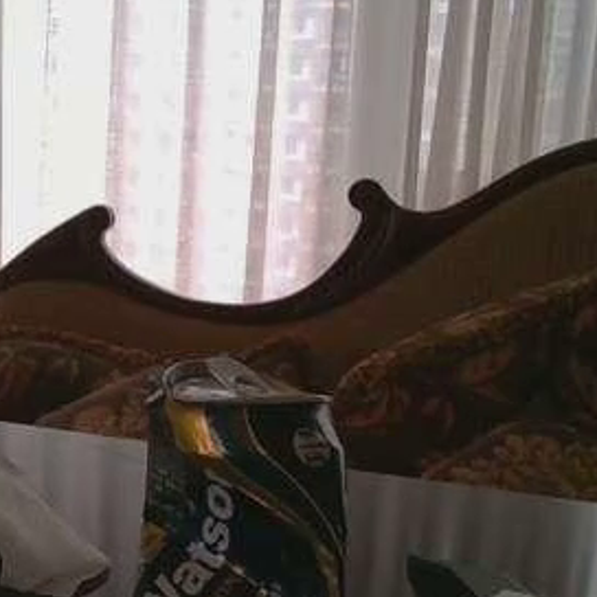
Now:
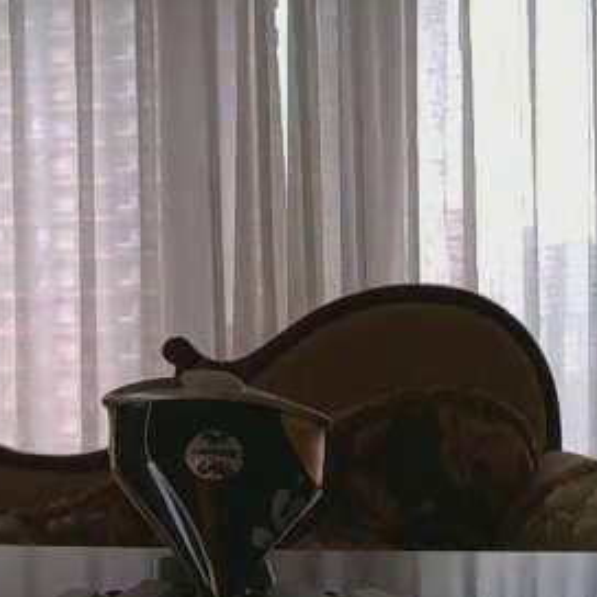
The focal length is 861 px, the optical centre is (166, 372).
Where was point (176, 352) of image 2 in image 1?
[363, 197]
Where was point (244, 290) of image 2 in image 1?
[445, 130]
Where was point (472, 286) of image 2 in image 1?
out of view
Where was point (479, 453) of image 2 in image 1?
out of view
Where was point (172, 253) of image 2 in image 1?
[364, 81]
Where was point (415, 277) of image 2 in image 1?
out of view
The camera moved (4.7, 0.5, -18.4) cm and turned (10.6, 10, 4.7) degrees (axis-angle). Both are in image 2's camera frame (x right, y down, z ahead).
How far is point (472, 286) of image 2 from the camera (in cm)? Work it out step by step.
Match in image 1: out of view, so can't triangulate
Depth by eye ~ 238.1 cm
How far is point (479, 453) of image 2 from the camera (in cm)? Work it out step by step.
Match in image 1: out of view, so can't triangulate
Depth by eye ~ 153.6 cm
